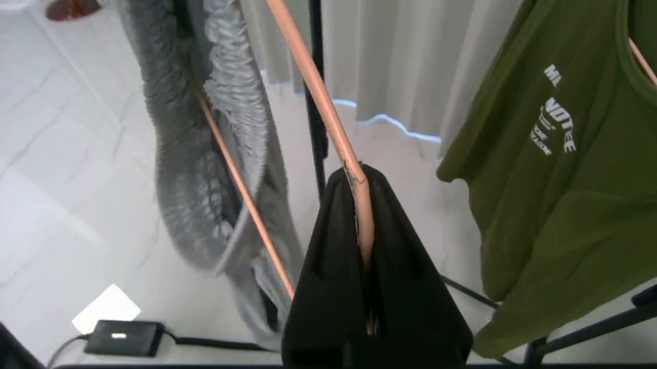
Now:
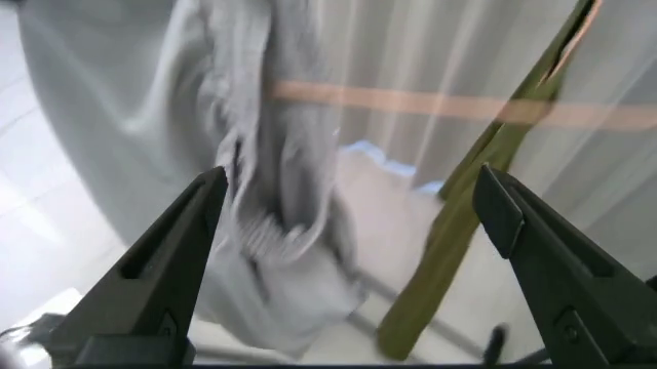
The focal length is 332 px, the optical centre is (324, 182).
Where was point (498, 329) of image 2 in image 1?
hidden
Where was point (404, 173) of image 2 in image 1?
[431, 140]
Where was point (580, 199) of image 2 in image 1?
hidden
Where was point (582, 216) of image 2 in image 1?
hidden
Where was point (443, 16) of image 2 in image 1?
out of view
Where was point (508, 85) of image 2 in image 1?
hidden
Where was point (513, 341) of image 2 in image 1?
hidden
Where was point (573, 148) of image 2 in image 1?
hidden
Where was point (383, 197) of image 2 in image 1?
[412, 168]
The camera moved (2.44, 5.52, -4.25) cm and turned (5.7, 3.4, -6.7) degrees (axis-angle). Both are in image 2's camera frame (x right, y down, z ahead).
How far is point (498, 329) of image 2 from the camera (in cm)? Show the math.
Same point in image 1: hidden, so can't triangulate
Depth ≈ 107.7 cm
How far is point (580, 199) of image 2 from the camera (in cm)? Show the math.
Same point in image 1: hidden, so can't triangulate
Depth ≈ 109.8 cm
